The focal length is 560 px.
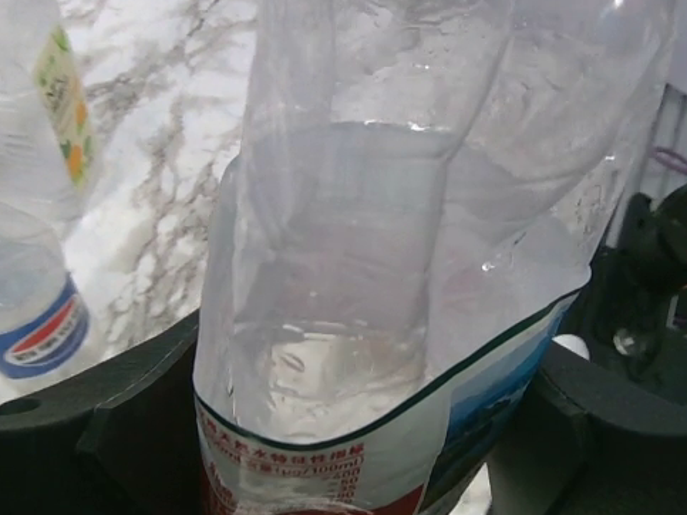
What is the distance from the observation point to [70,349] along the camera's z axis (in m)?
0.36

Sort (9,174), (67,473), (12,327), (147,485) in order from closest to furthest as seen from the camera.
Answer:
(67,473) < (147,485) < (12,327) < (9,174)

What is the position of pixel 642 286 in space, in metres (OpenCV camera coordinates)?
(0.301, 0.030, 0.541)

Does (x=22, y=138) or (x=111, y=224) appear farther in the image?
(x=111, y=224)

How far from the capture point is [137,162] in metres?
0.51

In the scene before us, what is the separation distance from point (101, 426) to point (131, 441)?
0.033ft

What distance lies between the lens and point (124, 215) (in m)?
0.48

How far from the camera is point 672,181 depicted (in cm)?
63.7

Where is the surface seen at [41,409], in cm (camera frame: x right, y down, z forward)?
(-4.0, 2.0, 7.7)

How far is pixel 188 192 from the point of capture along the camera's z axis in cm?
50.6

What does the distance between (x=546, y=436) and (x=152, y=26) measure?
0.61 meters

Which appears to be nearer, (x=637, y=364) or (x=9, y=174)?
(x=9, y=174)

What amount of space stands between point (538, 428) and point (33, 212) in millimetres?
467

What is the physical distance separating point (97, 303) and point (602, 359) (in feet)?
1.45

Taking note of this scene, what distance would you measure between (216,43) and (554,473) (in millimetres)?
594

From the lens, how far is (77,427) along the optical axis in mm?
70

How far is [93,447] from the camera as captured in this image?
73 mm

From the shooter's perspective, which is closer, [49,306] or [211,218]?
[49,306]

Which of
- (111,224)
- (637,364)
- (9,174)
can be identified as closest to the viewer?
(9,174)

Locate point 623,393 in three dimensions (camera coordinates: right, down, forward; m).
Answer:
(0.041, 0.020, 0.079)

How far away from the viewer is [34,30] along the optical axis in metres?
0.34

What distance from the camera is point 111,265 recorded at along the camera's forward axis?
0.46 meters

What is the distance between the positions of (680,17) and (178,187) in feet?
2.02
